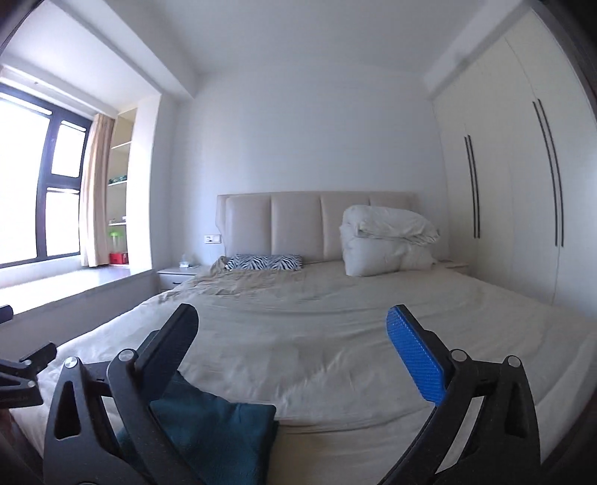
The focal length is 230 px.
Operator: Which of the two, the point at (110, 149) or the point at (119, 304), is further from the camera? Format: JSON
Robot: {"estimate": "point at (110, 149)"}
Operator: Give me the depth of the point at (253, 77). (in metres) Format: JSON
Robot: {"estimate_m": 2.18}
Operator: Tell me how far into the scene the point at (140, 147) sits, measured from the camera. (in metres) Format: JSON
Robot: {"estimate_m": 2.00}
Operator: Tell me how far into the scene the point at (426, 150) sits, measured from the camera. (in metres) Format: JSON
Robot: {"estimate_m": 2.10}
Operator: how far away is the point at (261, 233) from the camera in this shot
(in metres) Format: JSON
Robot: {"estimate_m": 2.15}
